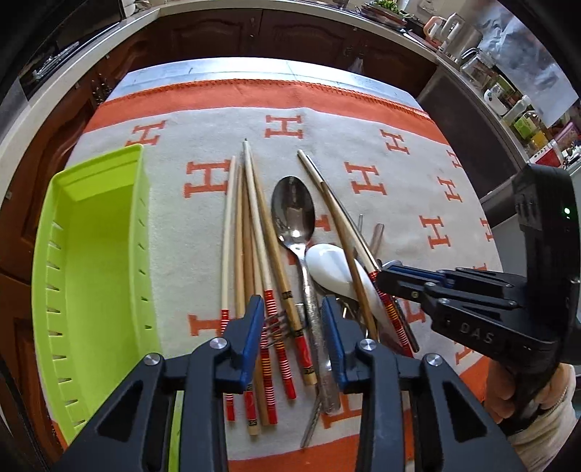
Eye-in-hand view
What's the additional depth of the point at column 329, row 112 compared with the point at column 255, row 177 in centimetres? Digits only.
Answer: 7.8
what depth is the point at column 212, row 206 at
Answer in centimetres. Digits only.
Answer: 19.1
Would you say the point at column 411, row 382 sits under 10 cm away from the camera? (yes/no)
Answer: Yes
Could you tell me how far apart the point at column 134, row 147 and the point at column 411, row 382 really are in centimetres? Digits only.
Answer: 24.0
